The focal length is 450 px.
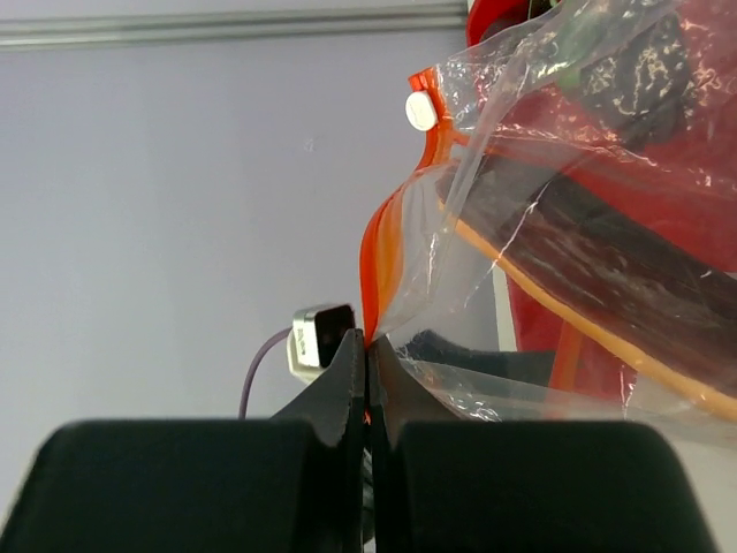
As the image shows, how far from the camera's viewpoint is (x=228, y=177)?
72.7cm

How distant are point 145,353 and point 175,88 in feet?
1.395

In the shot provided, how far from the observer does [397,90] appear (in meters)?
0.758

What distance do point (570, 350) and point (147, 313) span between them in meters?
0.676

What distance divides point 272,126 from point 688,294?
2.179ft

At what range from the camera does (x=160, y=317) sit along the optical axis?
2.363ft

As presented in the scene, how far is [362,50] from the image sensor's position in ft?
2.451

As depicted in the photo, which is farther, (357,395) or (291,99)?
(291,99)

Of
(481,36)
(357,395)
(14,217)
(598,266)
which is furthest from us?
(14,217)

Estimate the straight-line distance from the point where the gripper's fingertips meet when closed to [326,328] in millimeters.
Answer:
174

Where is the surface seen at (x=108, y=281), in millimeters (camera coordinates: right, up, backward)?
(-418, 0, -708)

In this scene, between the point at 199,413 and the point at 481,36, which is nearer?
the point at 481,36

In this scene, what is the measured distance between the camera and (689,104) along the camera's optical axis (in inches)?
8.10

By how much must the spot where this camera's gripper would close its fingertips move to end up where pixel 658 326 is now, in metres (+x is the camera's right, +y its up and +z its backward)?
(0.133, -0.002, -0.057)

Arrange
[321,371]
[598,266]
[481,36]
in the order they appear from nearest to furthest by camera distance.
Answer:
[598,266]
[321,371]
[481,36]

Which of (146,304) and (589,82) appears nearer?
(589,82)

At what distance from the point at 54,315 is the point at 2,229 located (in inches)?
5.90

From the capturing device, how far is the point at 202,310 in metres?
0.729

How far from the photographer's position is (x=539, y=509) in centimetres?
3.0

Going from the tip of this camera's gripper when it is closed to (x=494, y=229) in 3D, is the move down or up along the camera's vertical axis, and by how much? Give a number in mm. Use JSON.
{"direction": "up", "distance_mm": 44}

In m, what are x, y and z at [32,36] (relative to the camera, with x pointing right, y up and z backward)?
(-0.512, 0.369, -0.672)

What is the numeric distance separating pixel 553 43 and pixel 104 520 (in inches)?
10.11

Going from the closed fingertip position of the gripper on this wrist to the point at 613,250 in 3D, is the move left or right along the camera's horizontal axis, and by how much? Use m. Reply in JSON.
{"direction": "right", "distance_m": 0.115}

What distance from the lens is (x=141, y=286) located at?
0.714 meters

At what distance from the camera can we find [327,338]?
1.048ft

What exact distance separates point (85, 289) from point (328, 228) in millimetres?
395

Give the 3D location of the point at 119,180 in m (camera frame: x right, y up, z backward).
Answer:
(-0.400, 0.159, -0.704)
